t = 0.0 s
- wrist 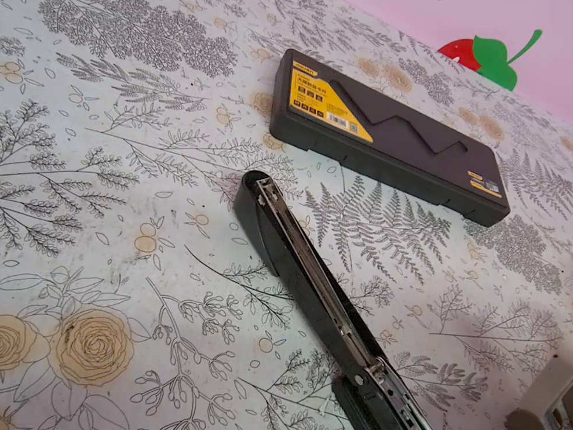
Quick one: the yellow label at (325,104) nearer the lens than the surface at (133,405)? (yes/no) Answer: no
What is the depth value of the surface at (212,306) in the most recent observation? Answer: 23.3 cm
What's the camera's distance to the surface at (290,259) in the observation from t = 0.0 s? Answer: 24.8 cm
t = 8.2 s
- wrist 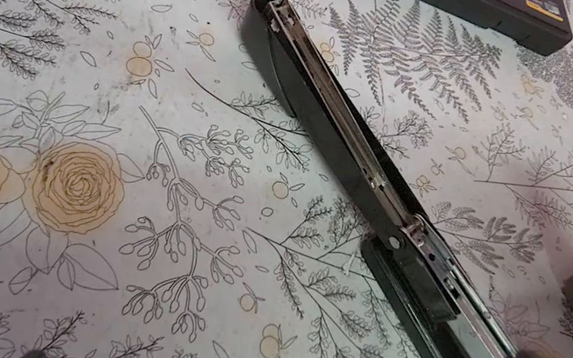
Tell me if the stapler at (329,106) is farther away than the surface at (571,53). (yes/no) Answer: no
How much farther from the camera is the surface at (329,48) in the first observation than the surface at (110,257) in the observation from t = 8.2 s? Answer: 26.0 cm
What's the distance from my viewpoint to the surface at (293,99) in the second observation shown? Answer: 25.7 cm
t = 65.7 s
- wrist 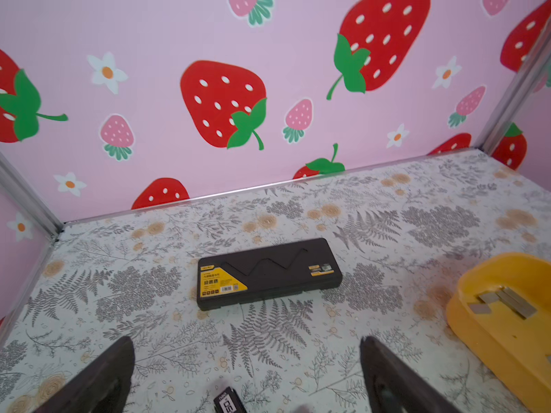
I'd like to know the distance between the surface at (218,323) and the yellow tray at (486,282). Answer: 42.8 cm
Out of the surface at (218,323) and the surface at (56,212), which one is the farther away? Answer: the surface at (56,212)
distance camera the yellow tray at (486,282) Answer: 39.9 cm
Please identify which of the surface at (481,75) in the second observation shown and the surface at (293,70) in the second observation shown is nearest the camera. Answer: the surface at (293,70) in the second observation shown
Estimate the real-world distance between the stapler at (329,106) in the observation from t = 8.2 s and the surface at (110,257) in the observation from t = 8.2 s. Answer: 12.4 cm
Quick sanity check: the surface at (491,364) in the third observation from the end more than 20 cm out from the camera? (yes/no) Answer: yes
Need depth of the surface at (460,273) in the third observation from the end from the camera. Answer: 35.1 cm
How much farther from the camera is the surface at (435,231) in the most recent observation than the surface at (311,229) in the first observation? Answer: 19.9 cm
